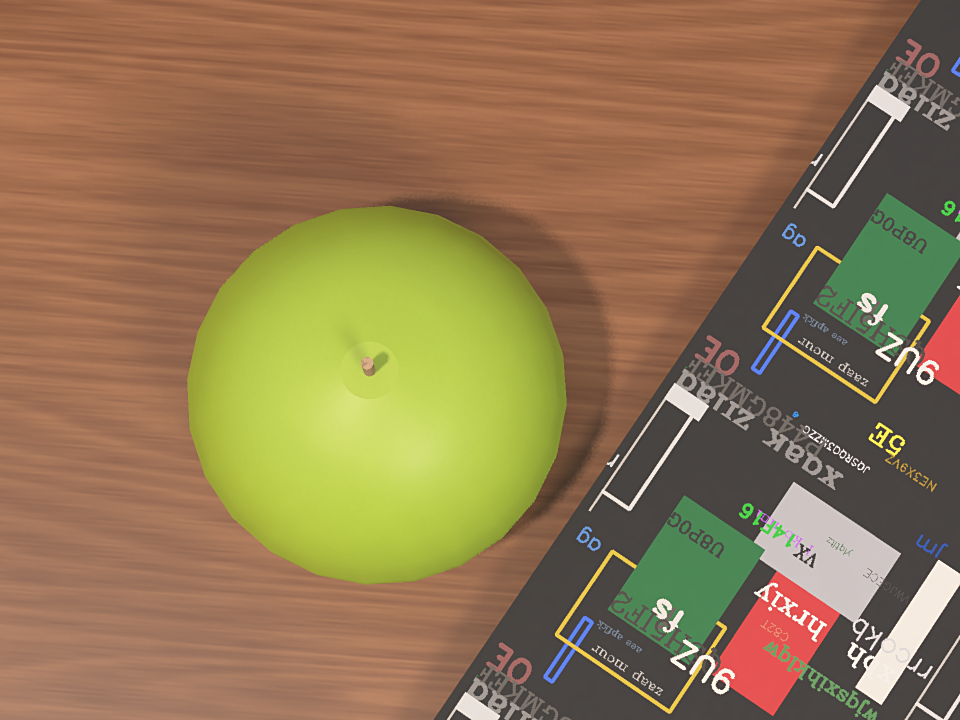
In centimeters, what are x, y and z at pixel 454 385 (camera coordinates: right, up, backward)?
(-0.5, -0.5, -49.6)

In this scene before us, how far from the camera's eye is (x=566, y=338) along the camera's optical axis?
1.876ft

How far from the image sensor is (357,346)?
0.49 meters

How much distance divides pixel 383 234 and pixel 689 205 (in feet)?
0.32

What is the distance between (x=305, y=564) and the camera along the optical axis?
519 mm

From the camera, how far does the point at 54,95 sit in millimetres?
581

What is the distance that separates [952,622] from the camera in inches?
21.71

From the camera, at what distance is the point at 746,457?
55.7 cm

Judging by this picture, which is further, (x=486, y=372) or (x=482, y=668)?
(x=482, y=668)

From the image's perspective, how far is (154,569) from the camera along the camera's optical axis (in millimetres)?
564

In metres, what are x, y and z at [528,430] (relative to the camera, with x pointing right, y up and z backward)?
(0.010, -0.015, -0.507)

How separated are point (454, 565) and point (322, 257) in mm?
73

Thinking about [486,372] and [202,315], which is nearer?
[486,372]

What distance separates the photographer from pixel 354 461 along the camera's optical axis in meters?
0.49

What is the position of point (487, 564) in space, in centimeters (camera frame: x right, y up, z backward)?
(0.2, -4.7, -56.4)

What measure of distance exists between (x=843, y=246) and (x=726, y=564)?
79mm

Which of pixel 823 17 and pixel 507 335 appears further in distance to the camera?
pixel 823 17

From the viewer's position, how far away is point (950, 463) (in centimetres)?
55.7

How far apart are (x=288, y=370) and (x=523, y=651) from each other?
97 millimetres

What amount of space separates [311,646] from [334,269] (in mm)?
104

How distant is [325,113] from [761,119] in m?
0.10
